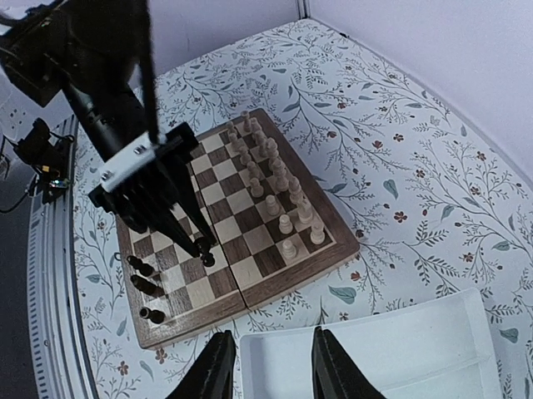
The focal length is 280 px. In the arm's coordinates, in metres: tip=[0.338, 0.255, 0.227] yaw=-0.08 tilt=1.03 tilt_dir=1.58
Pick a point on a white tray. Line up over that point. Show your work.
White tray: pixel (430, 349)
Spot straight below the gripper: (304, 354)
Offset right in the image ≈ 0.140 m
Offset up in the image ≈ -0.016 m
Image right, in the arm's axes = (cos(yaw), sin(yaw)) = (cos(-0.08), sin(-0.08)) = (0.997, -0.080)
Image up, in the arm's axes = (-sin(yaw), cos(yaw)) = (0.080, 0.997)
Move = offset right × image right + offset up × image up = 0.140 × (0.997, -0.080) + (-0.016) × (0.080, 0.997) = (0.138, -0.027) m
Goal = tip + move = (0.338, 0.255) + (0.138, -0.027) = (0.476, 0.228) m
Distance to move = √(0.138² + (-0.027)²) = 0.141 m
Lined up already (within 0.02 m)? 0.141 ≥ 0.02, so no
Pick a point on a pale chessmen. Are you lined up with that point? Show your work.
Pale chessmen: pixel (317, 228)
Spot straight below the gripper: (304, 354)
Offset right in the image ≈ 0.025 m
Offset up in the image ≈ 0.126 m
Image right, in the arm's axes = (cos(yaw), sin(yaw)) = (cos(-0.08), sin(-0.08)) = (0.997, -0.080)
Image up, in the arm's axes = (-sin(yaw), cos(yaw)) = (0.080, 0.997)
Move = offset right × image right + offset up × image up = 0.025 × (0.997, -0.080) + 0.126 × (0.080, 0.997) = (0.035, 0.124) m
Goal = tip + move = (0.338, 0.255) + (0.035, 0.124) = (0.373, 0.379) m
Distance to move = √(0.035² + 0.124²) = 0.129 m
Lined up (within 0.02 m)? 0.129 ≥ 0.02, so no
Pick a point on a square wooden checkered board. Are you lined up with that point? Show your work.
Square wooden checkered board: pixel (198, 297)
Spot straight below the gripper: (304, 354)
Offset right in the image ≈ -0.116 m
Offset up in the image ≈ 0.067 m
Image right, in the arm's axes = (cos(yaw), sin(yaw)) = (cos(-0.08), sin(-0.08)) = (0.997, -0.080)
Image up, in the arm's axes = (-sin(yaw), cos(yaw)) = (0.080, 0.997)
Move = offset right × image right + offset up × image up = -0.116 × (0.997, -0.080) + 0.067 × (0.080, 0.997) = (-0.110, 0.076) m
Goal = tip + move = (0.338, 0.255) + (-0.110, 0.076) = (0.228, 0.331) m
Distance to move = √((-0.110)² + 0.076²) = 0.134 m
Lined up (within 0.02 m)? 0.134 ≥ 0.02, so no
